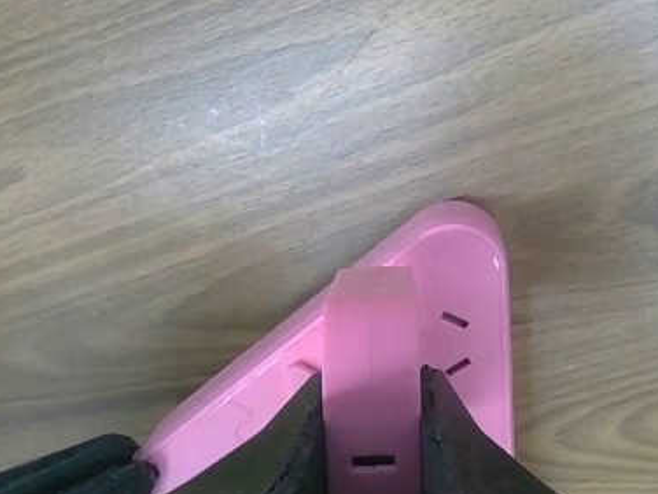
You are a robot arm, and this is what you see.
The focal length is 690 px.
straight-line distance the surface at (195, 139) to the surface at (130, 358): 8.7 centimeters
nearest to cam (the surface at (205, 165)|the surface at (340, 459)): the surface at (340, 459)
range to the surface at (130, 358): 26.1 centimeters
